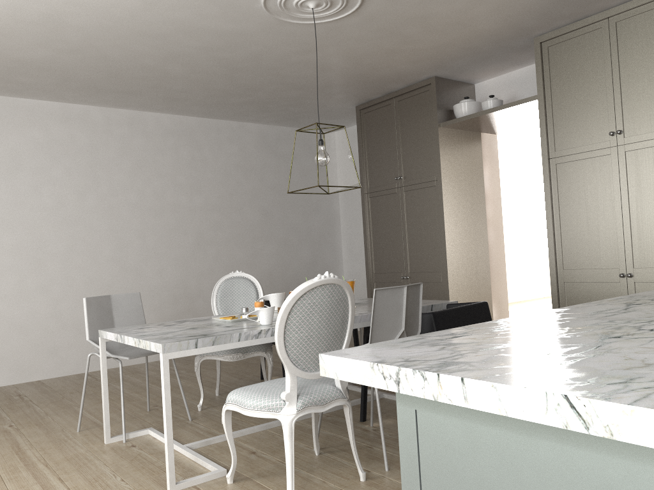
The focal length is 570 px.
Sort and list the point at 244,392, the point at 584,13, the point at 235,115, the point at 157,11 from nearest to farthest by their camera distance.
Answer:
the point at 244,392 < the point at 157,11 < the point at 584,13 < the point at 235,115

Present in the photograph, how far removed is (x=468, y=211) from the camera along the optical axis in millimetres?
5013

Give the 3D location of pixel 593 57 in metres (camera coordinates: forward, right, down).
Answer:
(3.78, 1.78, -1.25)

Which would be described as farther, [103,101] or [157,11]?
[103,101]

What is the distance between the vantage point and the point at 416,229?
201 inches

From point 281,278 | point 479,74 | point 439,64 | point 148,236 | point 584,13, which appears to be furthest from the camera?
point 281,278

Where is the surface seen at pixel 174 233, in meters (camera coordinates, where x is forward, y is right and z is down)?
(5.52, -1.48, -0.11)

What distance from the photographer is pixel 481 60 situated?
453 cm

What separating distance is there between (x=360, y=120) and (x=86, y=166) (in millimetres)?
2605

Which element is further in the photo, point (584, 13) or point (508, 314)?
point (508, 314)

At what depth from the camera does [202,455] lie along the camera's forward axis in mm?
2628

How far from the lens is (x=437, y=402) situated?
34.0 inches

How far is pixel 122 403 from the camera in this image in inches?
116

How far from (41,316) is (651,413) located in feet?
16.5

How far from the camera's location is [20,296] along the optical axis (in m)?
4.68

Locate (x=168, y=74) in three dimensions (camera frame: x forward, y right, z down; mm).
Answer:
(4393, -1226, -1325)

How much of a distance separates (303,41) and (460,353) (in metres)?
3.42

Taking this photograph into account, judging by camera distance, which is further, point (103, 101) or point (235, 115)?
point (235, 115)

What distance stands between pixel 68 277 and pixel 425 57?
350 cm

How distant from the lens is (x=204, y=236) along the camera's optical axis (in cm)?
570

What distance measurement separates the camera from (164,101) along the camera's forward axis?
16.7ft

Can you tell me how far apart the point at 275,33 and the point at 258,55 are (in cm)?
41

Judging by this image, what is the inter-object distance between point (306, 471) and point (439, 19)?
2.86 meters
